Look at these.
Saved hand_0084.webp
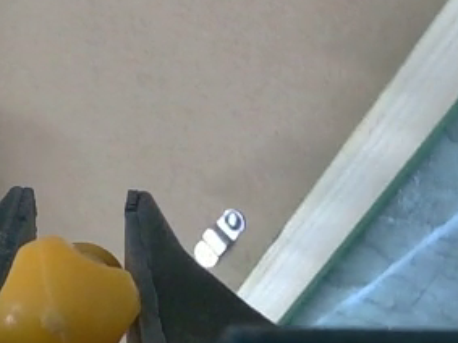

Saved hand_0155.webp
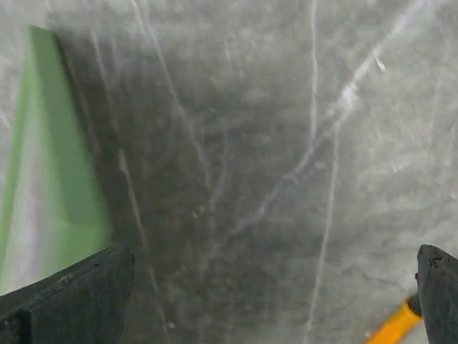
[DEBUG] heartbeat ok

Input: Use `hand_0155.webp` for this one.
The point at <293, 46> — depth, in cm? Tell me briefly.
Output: Roughly 35.5 cm from the viewpoint.
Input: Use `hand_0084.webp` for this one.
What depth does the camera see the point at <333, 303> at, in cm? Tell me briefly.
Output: 22.8 cm from the camera.
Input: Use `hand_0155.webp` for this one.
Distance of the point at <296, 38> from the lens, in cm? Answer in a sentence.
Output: Its depth is about 35.3 cm.
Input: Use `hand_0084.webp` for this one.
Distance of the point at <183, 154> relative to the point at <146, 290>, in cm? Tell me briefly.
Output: approx 13.8 cm
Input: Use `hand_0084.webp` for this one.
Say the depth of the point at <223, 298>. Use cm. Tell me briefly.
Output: Somewhere near 9.0 cm.
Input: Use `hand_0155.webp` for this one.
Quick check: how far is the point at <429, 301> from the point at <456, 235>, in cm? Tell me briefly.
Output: Close to 20.8 cm.
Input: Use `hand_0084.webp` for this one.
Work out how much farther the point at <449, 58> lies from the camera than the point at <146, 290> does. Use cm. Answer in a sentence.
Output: I'd say 8.7 cm.
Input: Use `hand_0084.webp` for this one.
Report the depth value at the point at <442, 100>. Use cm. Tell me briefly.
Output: Maybe 18.3 cm.
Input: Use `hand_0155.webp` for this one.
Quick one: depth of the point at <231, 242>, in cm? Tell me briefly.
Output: Roughly 41.7 cm.
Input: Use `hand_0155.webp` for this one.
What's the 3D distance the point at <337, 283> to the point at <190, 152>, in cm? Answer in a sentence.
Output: That's roughly 16.7 cm.
